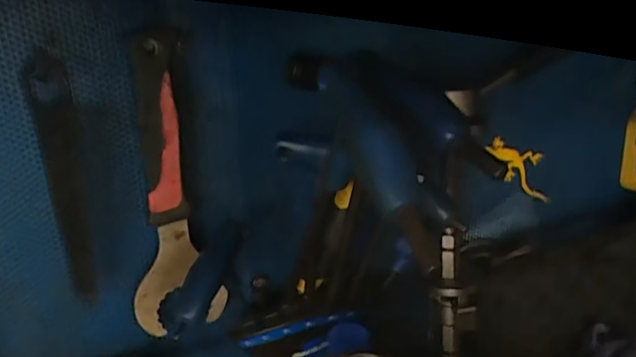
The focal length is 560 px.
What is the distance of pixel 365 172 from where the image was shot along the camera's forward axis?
38.2 centimetres

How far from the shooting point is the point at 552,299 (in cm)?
61.0

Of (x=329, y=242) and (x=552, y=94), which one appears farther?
(x=552, y=94)

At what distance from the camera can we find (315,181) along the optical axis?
40.2cm

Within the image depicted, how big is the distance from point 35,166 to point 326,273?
0.857 ft

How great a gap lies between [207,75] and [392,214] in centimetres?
18.4

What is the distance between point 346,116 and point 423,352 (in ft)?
1.136

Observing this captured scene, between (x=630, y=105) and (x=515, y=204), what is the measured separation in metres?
0.214

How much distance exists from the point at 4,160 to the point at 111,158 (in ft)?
0.239

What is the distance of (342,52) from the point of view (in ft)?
1.073

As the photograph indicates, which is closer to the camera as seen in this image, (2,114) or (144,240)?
(2,114)

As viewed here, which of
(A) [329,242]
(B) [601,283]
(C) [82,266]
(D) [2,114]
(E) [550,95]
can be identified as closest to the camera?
(D) [2,114]

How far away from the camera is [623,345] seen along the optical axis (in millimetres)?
620

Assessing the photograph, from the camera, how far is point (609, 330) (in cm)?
65.5

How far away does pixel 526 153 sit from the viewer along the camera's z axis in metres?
0.624

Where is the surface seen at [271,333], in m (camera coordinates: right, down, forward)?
(-0.041, 0.135, 0.489)

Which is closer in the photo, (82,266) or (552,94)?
(82,266)

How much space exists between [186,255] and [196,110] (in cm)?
12.0

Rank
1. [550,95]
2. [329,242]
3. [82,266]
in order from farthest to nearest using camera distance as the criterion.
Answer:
[550,95], [329,242], [82,266]

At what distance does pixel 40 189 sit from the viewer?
0.412 m

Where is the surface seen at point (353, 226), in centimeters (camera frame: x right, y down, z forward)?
(2.9, 4.0, 46.9)

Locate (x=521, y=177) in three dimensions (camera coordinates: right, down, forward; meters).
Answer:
(0.231, -0.001, 0.639)

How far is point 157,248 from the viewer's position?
453 millimetres
